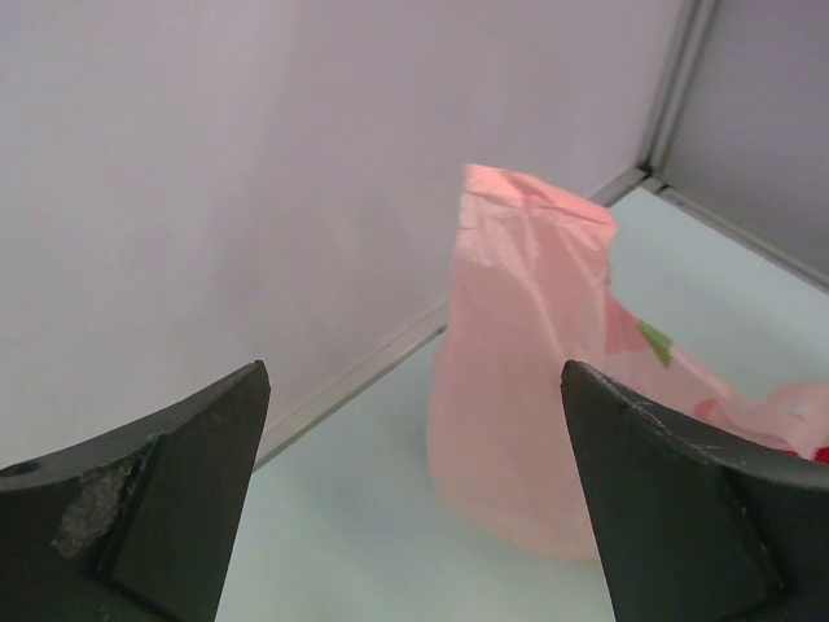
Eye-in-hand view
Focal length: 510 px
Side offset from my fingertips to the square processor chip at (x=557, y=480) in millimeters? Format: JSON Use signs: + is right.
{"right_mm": null}
